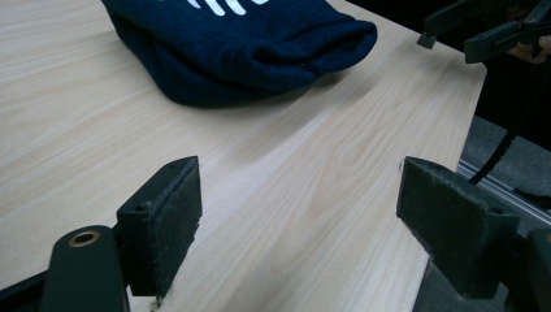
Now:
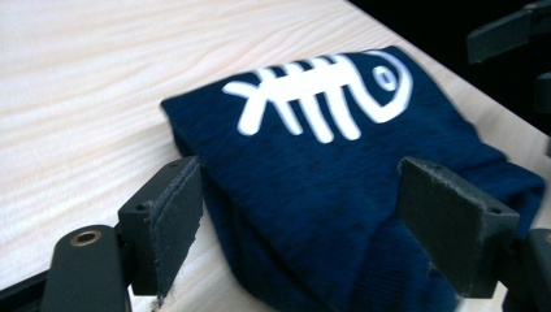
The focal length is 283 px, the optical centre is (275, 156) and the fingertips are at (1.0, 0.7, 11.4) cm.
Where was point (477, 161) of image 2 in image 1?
[328, 19]
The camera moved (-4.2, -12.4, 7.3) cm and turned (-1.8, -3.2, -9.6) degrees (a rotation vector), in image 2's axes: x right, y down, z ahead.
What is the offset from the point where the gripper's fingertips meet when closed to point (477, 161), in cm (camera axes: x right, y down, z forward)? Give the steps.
Same point in image 1: (328, 19)
Lens distortion: small
With the camera's turn undone = (328, 19) rotated by (1.8, 3.2, 9.6) degrees = (369, 18)
Parallax in y = 18 - 161 = -143 px
Pixels from centre = 18 - 156 = -138 px
Depth = (focal length × move down - pixels from centre × move ahead) / parallax = (283 × (-12.4) - (-138) × 7.3) / (-143) = (-3509.2 - (-1007.4)) / (-143) = -2501.8 / (-143) = 17.5 cm
Right of the camera = (x - centre x) × depth / focal length = (477 - 275) × 17.5 / 283 = 12.5 cm
Down from the camera = (y - centre y) × depth / focal length = (161 - 156) × 17.5 / 283 = 0.3 cm
Offset = (right, down, depth) - fingertips = (12.5, 0.3, 17.5) - (1.0, 0.7, 11.4) = (11.5, -0.4, 6.1) cm
Is that point where the fingertips would close? no
